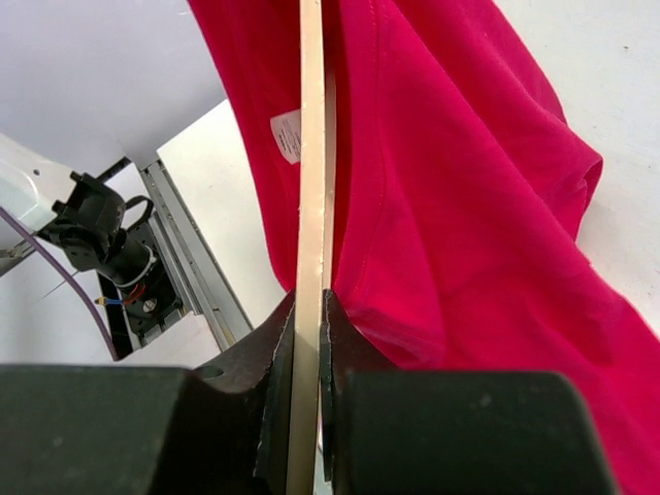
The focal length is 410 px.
Q1. Who's closer to the camera, the point at (x=203, y=309) or the point at (x=215, y=218)? Reply in plain English.
A1. Should be the point at (x=203, y=309).

Q2. I want the one farther from the camera, the point at (x=637, y=191) or the point at (x=24, y=285). Reply in plain English.
A2. The point at (x=24, y=285) is more distant.

Q3. How much distance separates the camera from the point at (x=62, y=190) in centimetres? Reply in plain English.
A3. Estimated at 43.1 cm.

Q4. Could you estimate how far the point at (x=187, y=298) is from the camera in centimetres? Reply in plain English.
A4. Approximately 50.4 cm.

Q5. I need to know if the point at (x=602, y=199) is closer than 84 cm to the camera. (yes/no)
A5. Yes

Q6. Could you work out the distance between the point at (x=215, y=218) and the point at (x=602, y=199) in centimetres? Reply in plain English.
A6. That's roughly 46.1 cm.

Q7. Tell me how far it is between the point at (x=62, y=190) and the point at (x=203, y=309). Report lengths in centimetres. Reply in plain English.
A7. That's roughly 20.2 cm.

